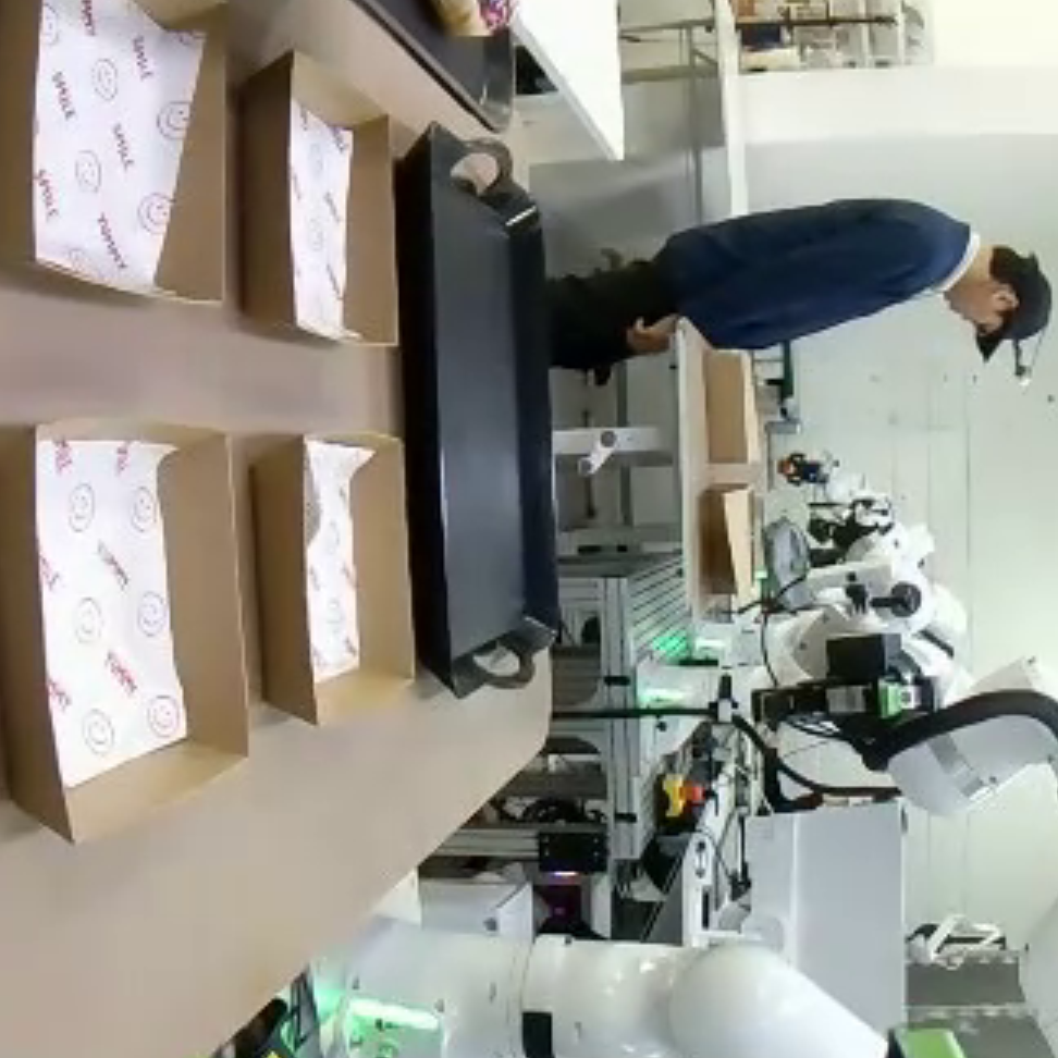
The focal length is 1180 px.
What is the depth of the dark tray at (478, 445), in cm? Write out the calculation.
Actual size ≈ 40.8 cm
Opposite edges: (467, 144), (488, 682)
Size in the image = sqrt((488 - 467)^2 + (682 - 144)^2) = 538 px
Distance = focal length * actual size / size in the image = 1180 * 40.8 / 538 = 89.5 cm
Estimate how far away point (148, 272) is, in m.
0.450
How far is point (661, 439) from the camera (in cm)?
249.4
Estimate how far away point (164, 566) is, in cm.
47.7
